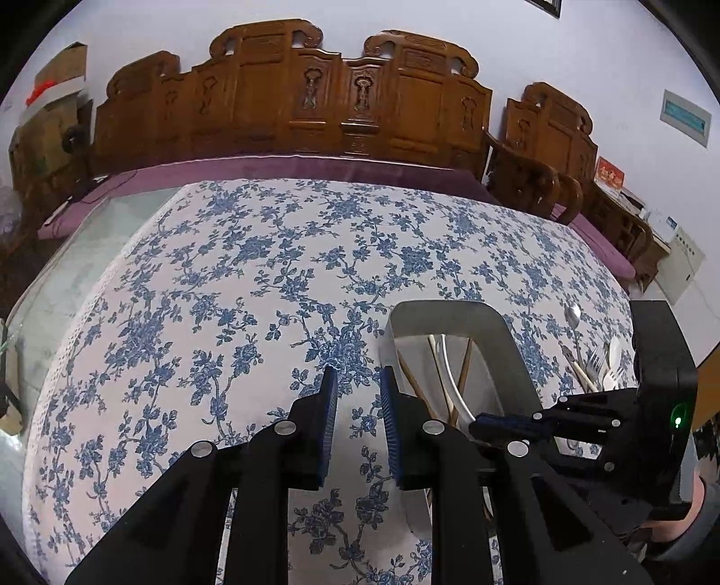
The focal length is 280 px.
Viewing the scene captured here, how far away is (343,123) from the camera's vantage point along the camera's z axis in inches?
38.94

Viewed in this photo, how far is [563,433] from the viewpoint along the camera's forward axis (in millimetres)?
140

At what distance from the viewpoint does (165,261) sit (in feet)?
1.08

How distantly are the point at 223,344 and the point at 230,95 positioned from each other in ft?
4.01

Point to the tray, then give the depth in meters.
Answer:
[504,333], 0.248 meters

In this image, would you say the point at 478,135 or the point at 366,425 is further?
the point at 478,135

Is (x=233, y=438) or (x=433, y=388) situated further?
(x=433, y=388)

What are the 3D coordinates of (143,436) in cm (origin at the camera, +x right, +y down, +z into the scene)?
(-19.4, 11.7, 17.1)

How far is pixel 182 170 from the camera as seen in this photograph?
2.882 ft

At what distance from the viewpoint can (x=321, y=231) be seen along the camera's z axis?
1.352 feet

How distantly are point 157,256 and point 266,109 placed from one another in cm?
97.4

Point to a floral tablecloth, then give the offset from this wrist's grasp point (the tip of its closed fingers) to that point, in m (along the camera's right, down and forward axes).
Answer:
[225, 315], offset (-0.147, -0.024, 0.150)

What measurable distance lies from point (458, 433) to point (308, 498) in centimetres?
15.9

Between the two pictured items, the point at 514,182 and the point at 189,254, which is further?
the point at 514,182

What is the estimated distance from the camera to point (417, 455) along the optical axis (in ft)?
0.23

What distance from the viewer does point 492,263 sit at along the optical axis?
16.43 inches

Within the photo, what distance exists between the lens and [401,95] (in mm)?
930

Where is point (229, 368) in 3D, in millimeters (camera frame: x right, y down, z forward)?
(-123, 59, 237)

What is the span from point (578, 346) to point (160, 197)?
0.84m
